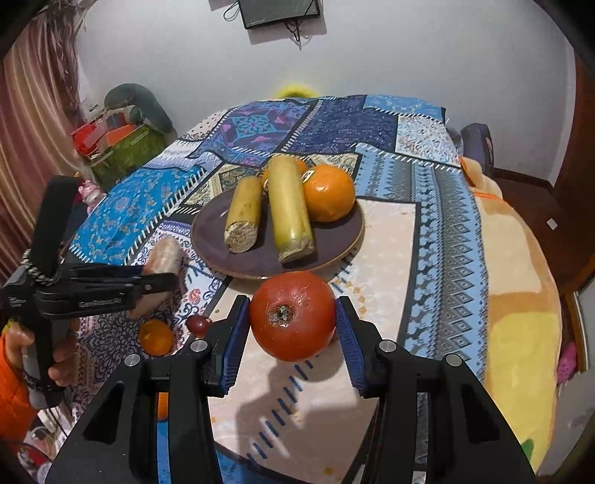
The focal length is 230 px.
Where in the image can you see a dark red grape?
[197, 324]

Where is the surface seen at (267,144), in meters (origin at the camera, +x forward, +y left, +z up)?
(0.428, 0.046, 0.204)

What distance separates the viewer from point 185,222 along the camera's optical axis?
29.5cm

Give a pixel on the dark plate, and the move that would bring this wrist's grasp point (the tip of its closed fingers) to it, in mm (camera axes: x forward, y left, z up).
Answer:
(335,242), offset (93, -43, 41)

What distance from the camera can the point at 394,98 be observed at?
0.422 m

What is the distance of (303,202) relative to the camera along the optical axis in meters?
0.213

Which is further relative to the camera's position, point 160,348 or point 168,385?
point 160,348

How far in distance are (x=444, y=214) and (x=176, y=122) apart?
167.5 centimetres

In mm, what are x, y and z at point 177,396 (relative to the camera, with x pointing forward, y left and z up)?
(50, 33, -43)

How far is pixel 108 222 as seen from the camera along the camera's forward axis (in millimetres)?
312

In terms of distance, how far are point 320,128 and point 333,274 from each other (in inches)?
14.19

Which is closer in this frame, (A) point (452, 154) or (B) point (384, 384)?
(B) point (384, 384)

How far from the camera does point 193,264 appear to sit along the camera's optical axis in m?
0.244

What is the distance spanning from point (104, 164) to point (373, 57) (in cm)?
173.7

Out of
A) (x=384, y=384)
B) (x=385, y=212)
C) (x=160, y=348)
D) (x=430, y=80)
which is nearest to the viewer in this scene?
(x=384, y=384)

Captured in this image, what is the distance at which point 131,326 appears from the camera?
20.0 cm

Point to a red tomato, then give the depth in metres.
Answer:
(292, 315), 0.105 metres

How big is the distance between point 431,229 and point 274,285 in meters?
0.195

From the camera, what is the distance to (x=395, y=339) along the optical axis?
0.159 m

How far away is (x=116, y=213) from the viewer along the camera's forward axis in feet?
1.052
